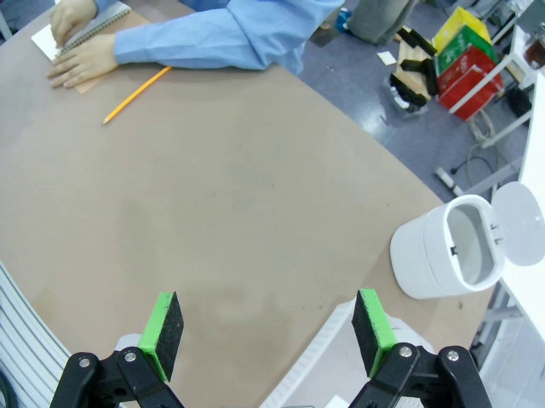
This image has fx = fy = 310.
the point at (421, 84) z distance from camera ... 184 cm.
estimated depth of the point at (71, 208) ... 40 cm.
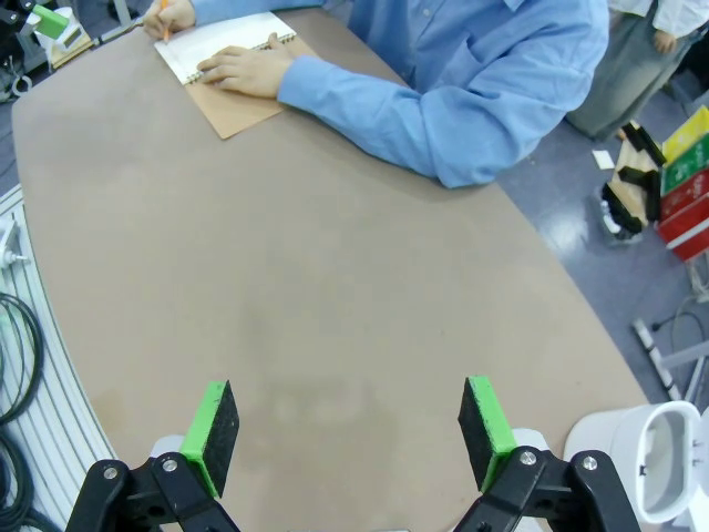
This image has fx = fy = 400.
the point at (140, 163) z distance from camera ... 48 cm.
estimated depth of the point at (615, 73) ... 145 cm.
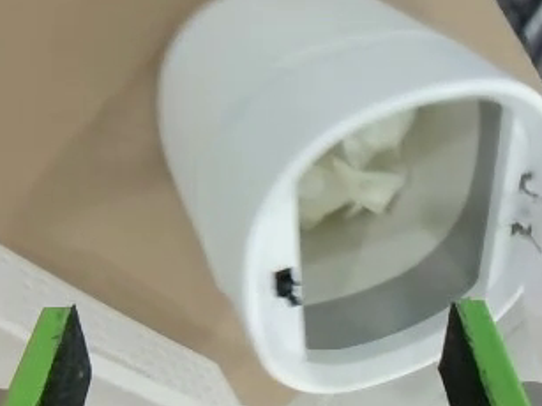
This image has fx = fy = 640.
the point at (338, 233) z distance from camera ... 34 cm.
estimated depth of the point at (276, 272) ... 22 cm.
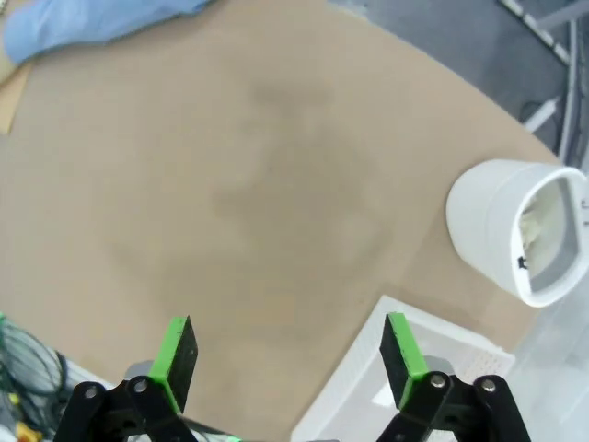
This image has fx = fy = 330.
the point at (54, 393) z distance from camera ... 57 cm.
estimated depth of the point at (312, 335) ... 41 cm.
